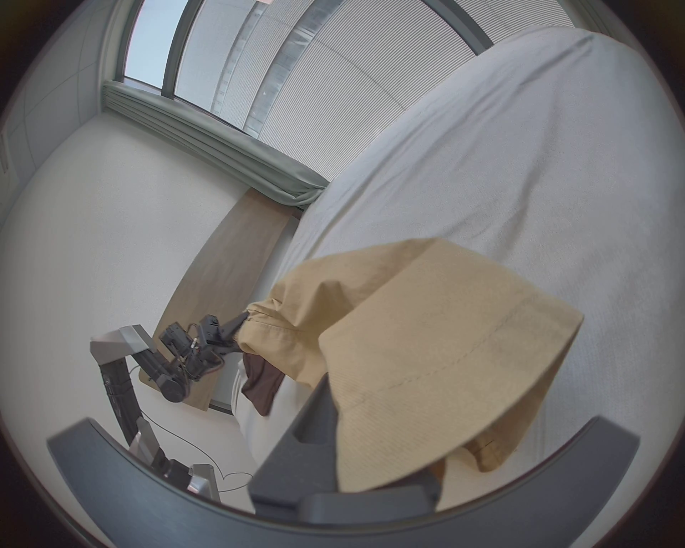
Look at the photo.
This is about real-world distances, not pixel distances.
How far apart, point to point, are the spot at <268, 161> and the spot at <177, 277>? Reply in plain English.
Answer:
From the spot at <268, 161> to the spot at <177, 277> it is 91.9 cm.
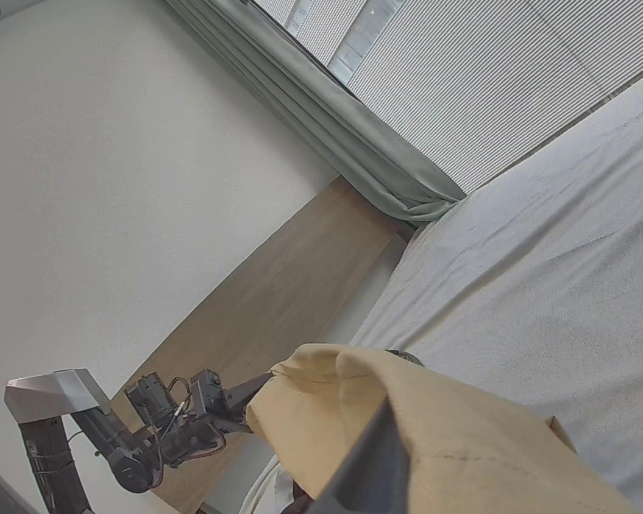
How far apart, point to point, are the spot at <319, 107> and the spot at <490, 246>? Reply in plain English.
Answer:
From the spot at <319, 107> to the spot at <490, 246> it is 100.8 cm.
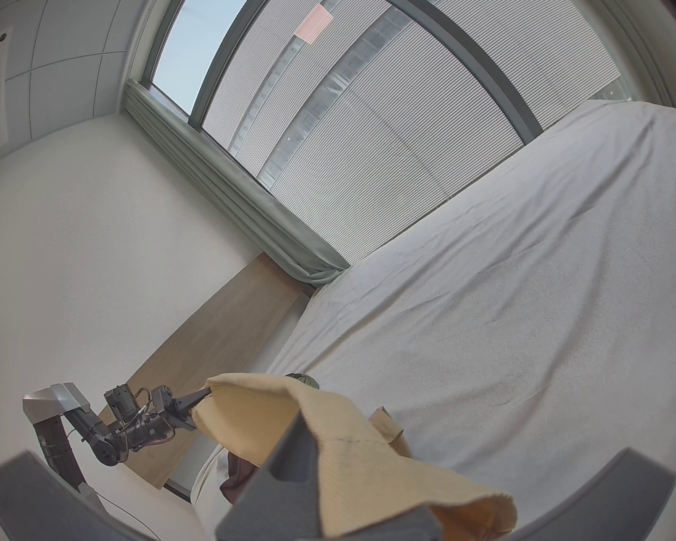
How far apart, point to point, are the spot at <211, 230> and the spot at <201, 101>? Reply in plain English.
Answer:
From the spot at <211, 230> to the spot at <201, 101> it is 97.5 cm.
